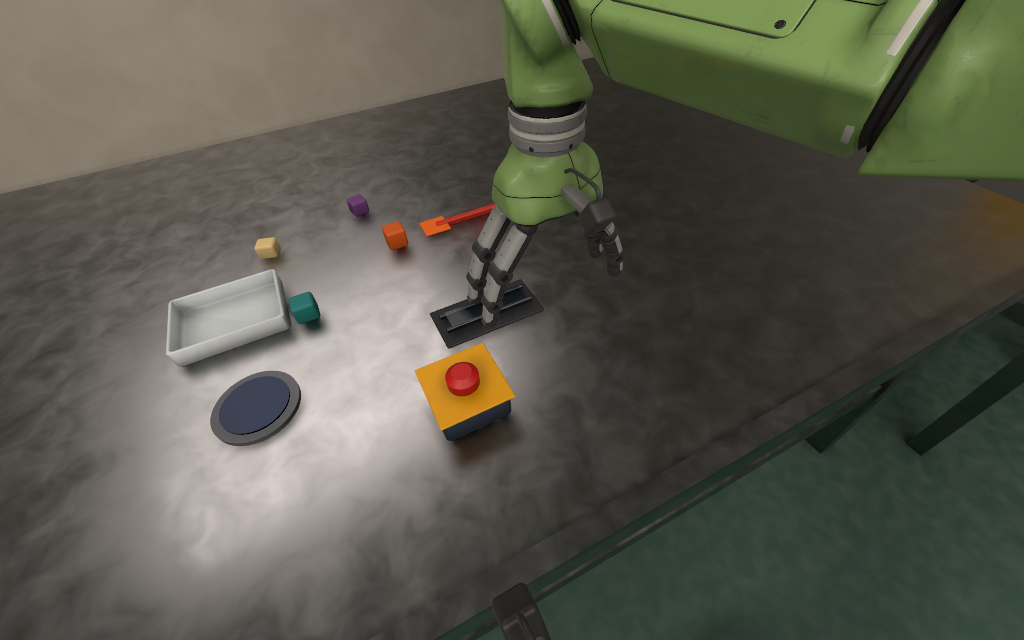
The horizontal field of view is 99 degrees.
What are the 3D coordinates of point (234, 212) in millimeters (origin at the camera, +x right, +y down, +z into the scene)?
(-644, -249, 1025)

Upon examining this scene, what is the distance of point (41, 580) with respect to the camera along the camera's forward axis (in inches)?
20.08

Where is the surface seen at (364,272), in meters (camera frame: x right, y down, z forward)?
(-0.286, -0.092, 0.858)

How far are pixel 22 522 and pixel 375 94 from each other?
366.3cm

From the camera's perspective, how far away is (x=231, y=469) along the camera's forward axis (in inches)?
23.33

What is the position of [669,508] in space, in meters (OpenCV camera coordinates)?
(0.200, 0.240, 0.562)

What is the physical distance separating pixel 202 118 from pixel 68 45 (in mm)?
702

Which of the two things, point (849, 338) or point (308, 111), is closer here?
point (849, 338)

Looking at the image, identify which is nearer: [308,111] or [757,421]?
[757,421]

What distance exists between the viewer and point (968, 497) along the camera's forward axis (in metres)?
1.35

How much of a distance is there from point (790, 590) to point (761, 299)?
3.135 ft

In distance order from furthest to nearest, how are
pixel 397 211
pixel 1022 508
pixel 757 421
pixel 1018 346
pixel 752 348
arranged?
pixel 1018 346
pixel 1022 508
pixel 397 211
pixel 752 348
pixel 757 421

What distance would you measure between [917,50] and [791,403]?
546 mm

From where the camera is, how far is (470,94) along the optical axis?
1446 millimetres

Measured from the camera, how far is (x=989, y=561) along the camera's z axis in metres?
1.24

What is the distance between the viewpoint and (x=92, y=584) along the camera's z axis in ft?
1.66

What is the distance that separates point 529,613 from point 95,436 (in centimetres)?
75.7

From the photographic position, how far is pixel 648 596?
1215 mm

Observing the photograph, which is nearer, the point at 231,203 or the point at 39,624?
the point at 39,624

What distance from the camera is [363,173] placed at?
112.2 centimetres

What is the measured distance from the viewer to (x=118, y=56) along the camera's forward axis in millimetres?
2745

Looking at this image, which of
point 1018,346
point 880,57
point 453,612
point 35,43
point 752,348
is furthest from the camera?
point 35,43

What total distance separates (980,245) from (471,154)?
42.66 inches
